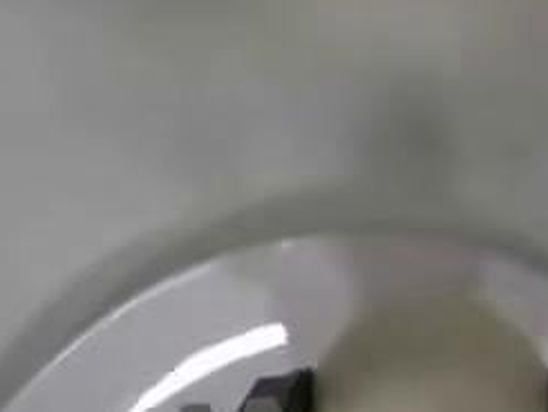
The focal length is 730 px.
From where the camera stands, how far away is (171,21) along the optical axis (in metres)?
0.320

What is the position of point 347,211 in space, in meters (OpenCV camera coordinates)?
(0.031, 0.002, 0.304)

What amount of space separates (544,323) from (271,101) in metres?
0.144

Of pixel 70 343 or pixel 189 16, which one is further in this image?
pixel 189 16

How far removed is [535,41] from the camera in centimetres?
31.4

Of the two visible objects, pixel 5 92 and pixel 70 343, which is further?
pixel 5 92

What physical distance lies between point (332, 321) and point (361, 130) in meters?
0.082

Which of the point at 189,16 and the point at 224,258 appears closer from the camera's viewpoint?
the point at 224,258

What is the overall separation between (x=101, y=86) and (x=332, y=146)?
9.7 centimetres

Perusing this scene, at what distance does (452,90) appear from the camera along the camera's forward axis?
0.311m

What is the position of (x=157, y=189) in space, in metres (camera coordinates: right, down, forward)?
(-0.045, -0.007, 0.308)

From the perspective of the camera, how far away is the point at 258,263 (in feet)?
0.920

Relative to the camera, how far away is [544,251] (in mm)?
299

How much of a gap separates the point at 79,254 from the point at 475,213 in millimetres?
161

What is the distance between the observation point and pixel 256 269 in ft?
0.921

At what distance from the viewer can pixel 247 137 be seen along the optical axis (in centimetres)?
31.0

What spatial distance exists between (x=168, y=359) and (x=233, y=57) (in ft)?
0.414

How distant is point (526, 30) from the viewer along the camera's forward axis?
12.39 inches

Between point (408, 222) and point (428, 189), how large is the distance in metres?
0.017

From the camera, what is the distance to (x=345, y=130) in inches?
12.19

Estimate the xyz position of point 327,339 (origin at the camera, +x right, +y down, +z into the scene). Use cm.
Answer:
(2.2, 5.2, 28.4)
